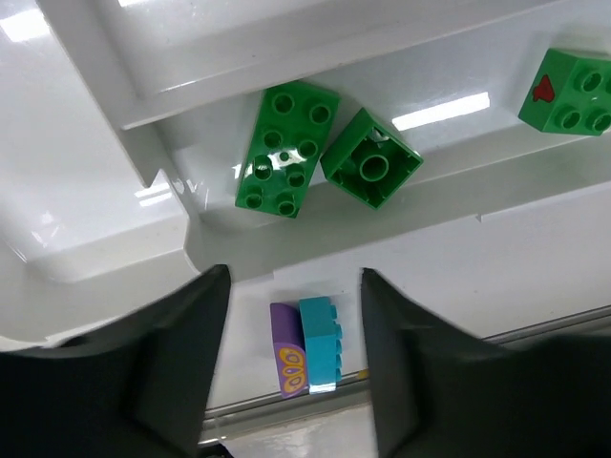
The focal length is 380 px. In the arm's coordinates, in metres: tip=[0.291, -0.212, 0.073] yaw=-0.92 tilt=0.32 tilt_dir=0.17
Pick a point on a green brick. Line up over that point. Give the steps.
Green brick: pixel (567, 100)
Spot straight below the gripper: (280, 216)
Gap right in the picture ~ 0.125 m
Gap up in the picture ~ 0.055 m
Picture right, in the arm's axes = (cos(yaw), sin(yaw)) = (cos(-0.92), sin(-0.92)) = (0.606, -0.796)
Picture up, in the arm's axes = (-sin(yaw), cos(yaw)) = (0.796, 0.606)
Move = gap right * picture right + gap up * picture up = 0.125 * (0.606, -0.796) + 0.055 * (0.796, 0.606) = (0.120, -0.066) m
Target = tip + move = (0.291, -0.212) + (0.120, -0.066) = (0.411, -0.278) m
Distance to move = sqrt(0.120**2 + (-0.066)**2) = 0.137 m
Lined up before moving (within 0.02 m)? 0.137 >= 0.02, so no
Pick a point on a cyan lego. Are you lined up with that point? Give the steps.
Cyan lego: pixel (319, 314)
Spot straight below the gripper: (280, 216)
Gap right in the picture ~ 0.023 m
Gap up in the picture ~ -0.079 m
Picture right, in the arm's axes = (cos(yaw), sin(yaw)) = (cos(-0.92), sin(-0.92)) = (0.606, -0.796)
Picture up, in the arm's axes = (-sin(yaw), cos(yaw)) = (0.796, 0.606)
Move = gap right * picture right + gap up * picture up = 0.023 * (0.606, -0.796) + (-0.079) * (0.796, 0.606) = (-0.049, -0.066) m
Target = tip + move = (0.291, -0.212) + (-0.049, -0.066) = (0.242, -0.278) m
Distance to move = sqrt((-0.049)**2 + (-0.066)**2) = 0.082 m
Lined up (within 0.02 m)? 0.082 >= 0.02, so no
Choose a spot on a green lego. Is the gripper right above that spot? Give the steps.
Green lego: pixel (298, 110)
Spot straight below the gripper: (280, 216)
Gap right in the picture ~ 0.009 m
Gap up in the picture ~ 0.052 m
Picture right, in the arm's axes = (cos(yaw), sin(yaw)) = (cos(-0.92), sin(-0.92)) = (0.606, -0.796)
Picture up, in the arm's axes = (-sin(yaw), cos(yaw)) = (0.796, 0.606)
Move = gap right * picture right + gap up * picture up = 0.009 * (0.606, -0.796) + 0.052 * (0.796, 0.606) = (0.047, 0.024) m
Target = tip + move = (0.291, -0.212) + (0.047, 0.024) = (0.338, -0.188) m
Distance to move = sqrt(0.047**2 + 0.024**2) = 0.053 m
Lined up (within 0.02 m)? 0.053 >= 0.02, so no
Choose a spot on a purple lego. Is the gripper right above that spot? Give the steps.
Purple lego: pixel (287, 331)
Spot straight below the gripper: (280, 216)
Gap right in the picture ~ 0.002 m
Gap up in the picture ~ -0.083 m
Picture right, in the arm's axes = (cos(yaw), sin(yaw)) = (cos(-0.92), sin(-0.92)) = (0.606, -0.796)
Picture up, in the arm's axes = (-sin(yaw), cos(yaw)) = (0.796, 0.606)
Move = gap right * picture right + gap up * picture up = 0.002 * (0.606, -0.796) + (-0.083) * (0.796, 0.606) = (-0.065, -0.052) m
Target = tip + move = (0.291, -0.212) + (-0.065, -0.052) = (0.226, -0.264) m
Distance to move = sqrt((-0.065)**2 + (-0.052)**2) = 0.083 m
Lined up (within 0.02 m)? 0.083 >= 0.02, so no
